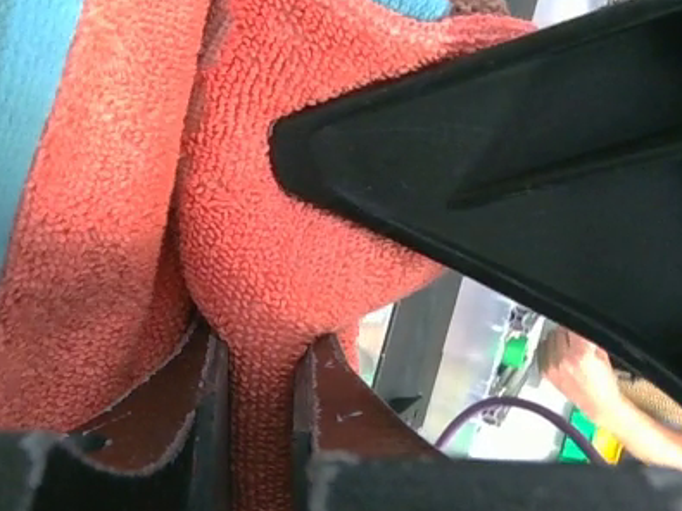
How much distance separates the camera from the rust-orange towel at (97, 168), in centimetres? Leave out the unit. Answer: 9.4
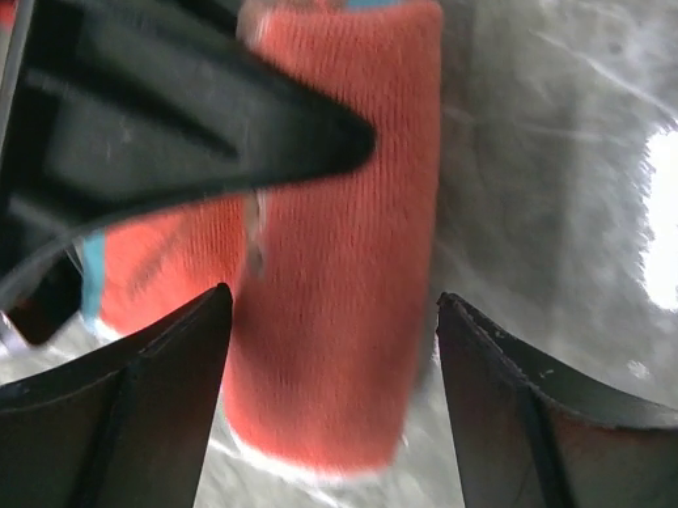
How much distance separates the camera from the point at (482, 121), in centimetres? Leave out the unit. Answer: 14.9
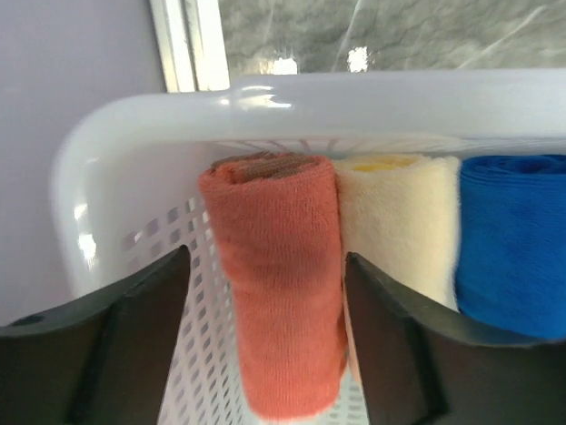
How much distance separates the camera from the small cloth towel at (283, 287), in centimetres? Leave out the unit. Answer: 15.8
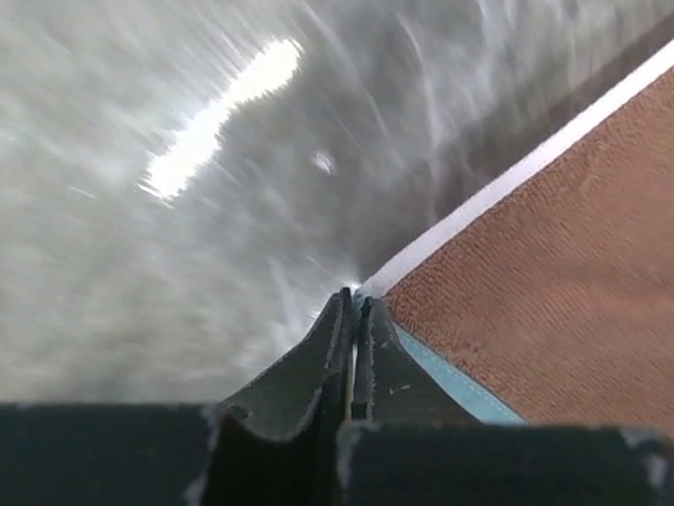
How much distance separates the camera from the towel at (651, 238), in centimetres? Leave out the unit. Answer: 16.8
